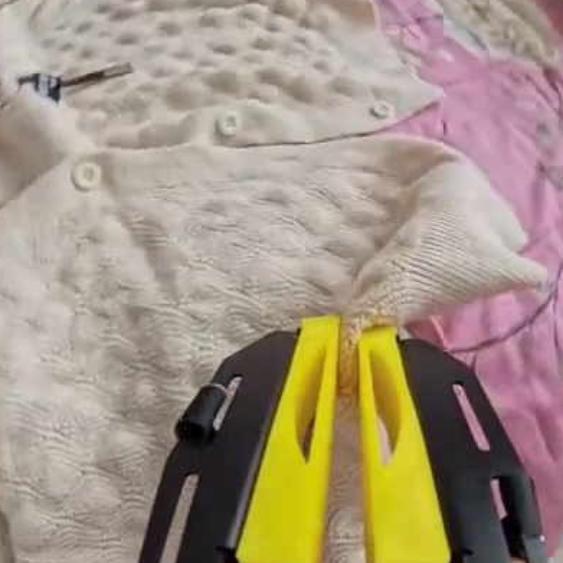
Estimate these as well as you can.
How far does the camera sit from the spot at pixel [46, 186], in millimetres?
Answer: It's 232 millimetres away.
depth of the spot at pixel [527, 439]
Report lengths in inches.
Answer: Approximately 8.6 inches.
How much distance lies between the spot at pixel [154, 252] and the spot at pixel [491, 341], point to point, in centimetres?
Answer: I'd say 21.4 centimetres.
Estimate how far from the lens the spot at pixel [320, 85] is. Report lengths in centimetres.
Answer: 29.6 centimetres from the camera.
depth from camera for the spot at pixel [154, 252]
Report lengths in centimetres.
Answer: The camera is 21.9 centimetres from the spot at pixel [154, 252].
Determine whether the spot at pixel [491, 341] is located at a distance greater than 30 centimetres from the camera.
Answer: No.
